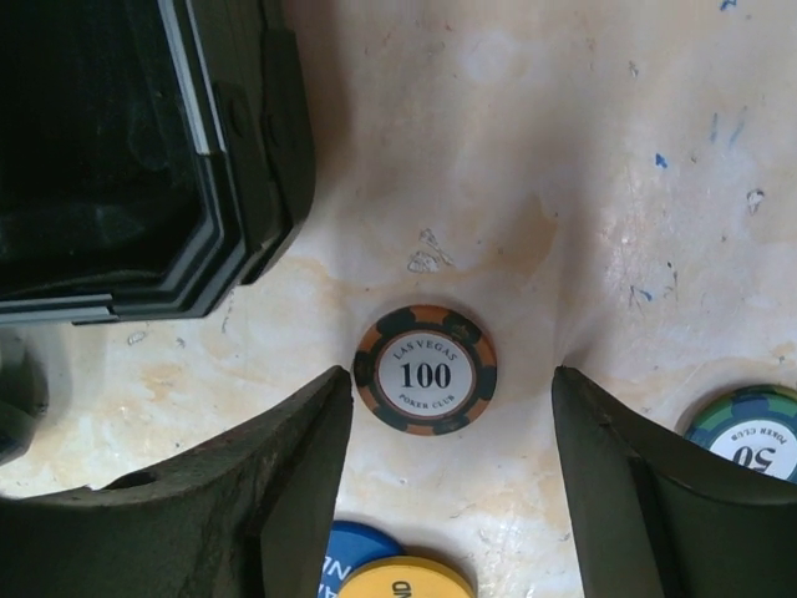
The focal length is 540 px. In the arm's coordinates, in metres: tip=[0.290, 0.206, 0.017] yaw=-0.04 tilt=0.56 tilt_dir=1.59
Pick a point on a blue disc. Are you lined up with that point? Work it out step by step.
Blue disc: at (360, 545)
Spot straight below the gripper: (454, 374)
Error right in the image ≈ -0.031 m
Error up in the image ≈ -0.061 m
Image right, in the arm's axes = (cos(yaw), sin(yaw)) = (cos(-0.04), sin(-0.04)) = (0.999, -0.040)
Image up, in the arm's axes = (-sin(yaw), cos(yaw)) = (0.040, 0.999)
Move = error right * image right + error up * image up = -0.031 * (0.999, -0.040) + (-0.061) * (0.040, 0.999) = (-0.033, -0.060) m
Goal = tip + move = (0.290, 0.206) + (-0.033, -0.060) = (0.257, 0.146) m
Length of the move = sqrt((-0.033)^2 + (-0.060)^2) = 0.068 m
Lined up (within 0.02 m)? 0.068 >= 0.02, so no
